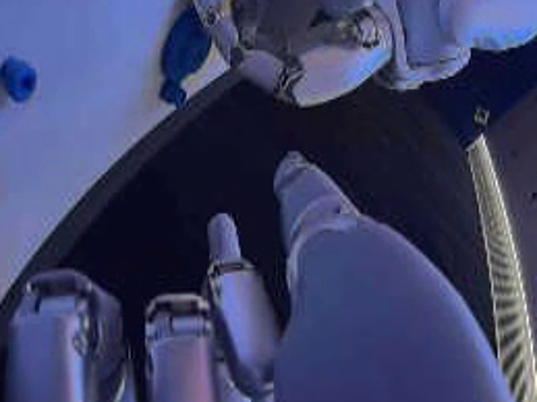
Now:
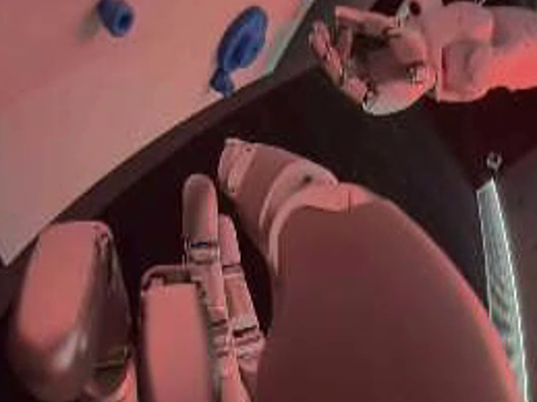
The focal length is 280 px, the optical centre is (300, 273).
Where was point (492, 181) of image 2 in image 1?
[481, 137]
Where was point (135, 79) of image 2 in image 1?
[69, 122]
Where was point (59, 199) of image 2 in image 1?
[19, 259]
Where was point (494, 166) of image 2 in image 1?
[482, 121]
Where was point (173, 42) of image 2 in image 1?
[102, 72]
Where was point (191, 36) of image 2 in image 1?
[123, 59]
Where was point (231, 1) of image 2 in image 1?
[162, 9]
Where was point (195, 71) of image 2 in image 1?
[138, 91]
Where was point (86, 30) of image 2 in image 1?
out of view
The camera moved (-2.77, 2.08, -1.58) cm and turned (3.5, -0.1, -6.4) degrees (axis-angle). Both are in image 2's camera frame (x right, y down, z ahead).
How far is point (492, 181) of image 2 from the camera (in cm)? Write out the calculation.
Match in image 1: (481, 137)
Lens distortion: too large to triangulate
Depth ≈ 253.3 cm
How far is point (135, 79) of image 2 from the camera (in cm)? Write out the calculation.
Match in image 1: (69, 122)
Lens distortion: too large to triangulate
Depth ≈ 15.8 cm
